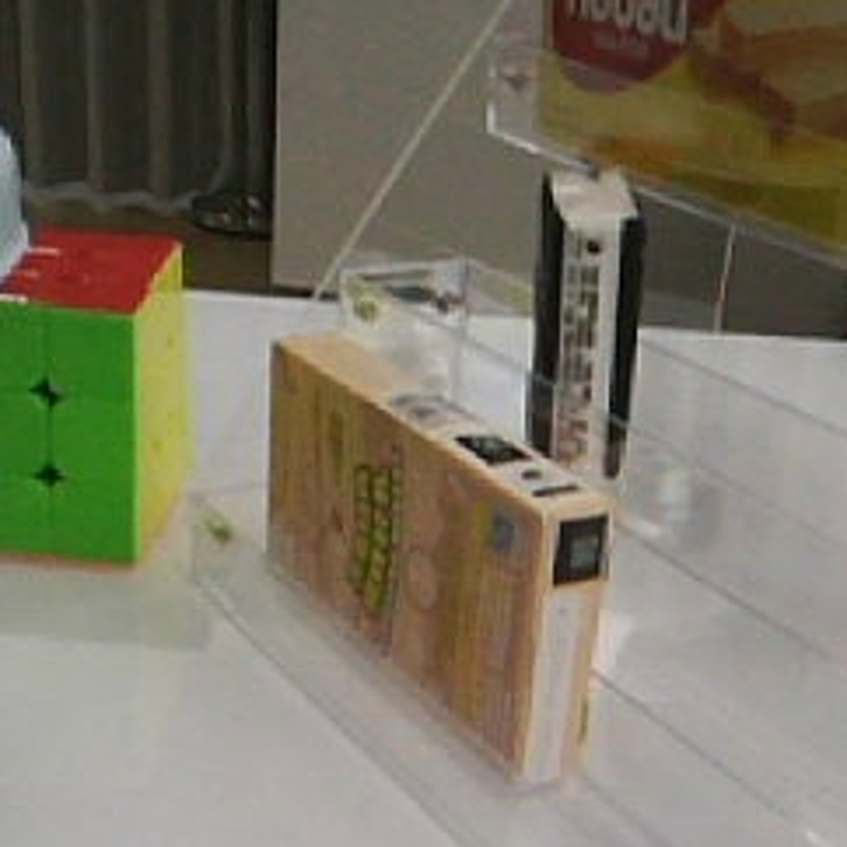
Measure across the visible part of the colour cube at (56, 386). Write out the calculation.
True span ≈ 11.9 cm
Edge pixels: (52, 553), (61, 227)
Span in pixels = sqrt((61 - 52)^2 + (553 - 227)^2) = 326 px
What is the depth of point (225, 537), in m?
0.598
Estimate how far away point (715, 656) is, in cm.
56.9
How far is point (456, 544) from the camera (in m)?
0.476
